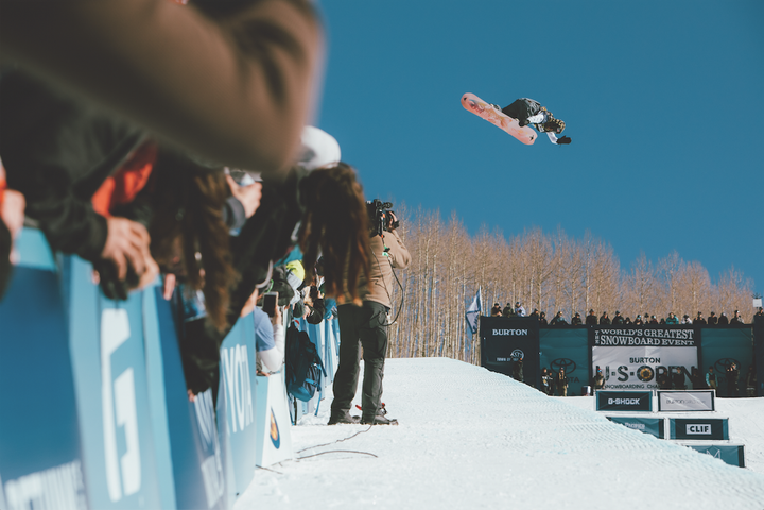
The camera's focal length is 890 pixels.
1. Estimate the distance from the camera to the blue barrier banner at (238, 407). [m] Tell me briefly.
Looks like 4.96 meters.
